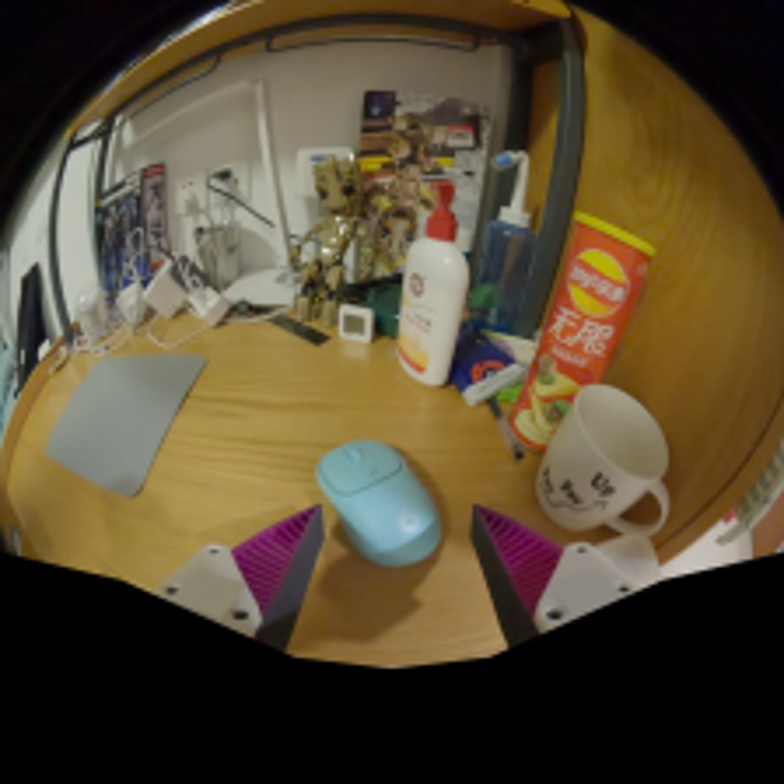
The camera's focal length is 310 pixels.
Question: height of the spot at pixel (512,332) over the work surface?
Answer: roughly 0.026 metres

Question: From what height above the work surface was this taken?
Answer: roughly 0.209 metres

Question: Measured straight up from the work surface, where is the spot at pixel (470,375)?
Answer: roughly 0.022 metres

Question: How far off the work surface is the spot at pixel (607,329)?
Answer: roughly 0.140 metres

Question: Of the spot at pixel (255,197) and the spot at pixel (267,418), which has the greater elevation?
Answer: the spot at pixel (255,197)

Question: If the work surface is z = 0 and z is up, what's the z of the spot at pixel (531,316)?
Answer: roughly 0.055 metres

